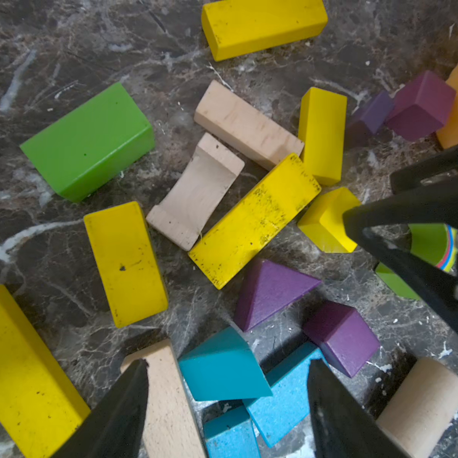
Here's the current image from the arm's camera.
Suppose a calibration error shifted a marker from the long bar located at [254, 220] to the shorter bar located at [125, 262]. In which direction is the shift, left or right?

left

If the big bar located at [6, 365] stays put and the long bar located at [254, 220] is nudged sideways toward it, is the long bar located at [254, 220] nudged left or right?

left

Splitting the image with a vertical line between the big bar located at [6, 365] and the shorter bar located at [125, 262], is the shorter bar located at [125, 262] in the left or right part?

right

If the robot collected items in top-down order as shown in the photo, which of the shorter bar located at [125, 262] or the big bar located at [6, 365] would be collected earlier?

the shorter bar

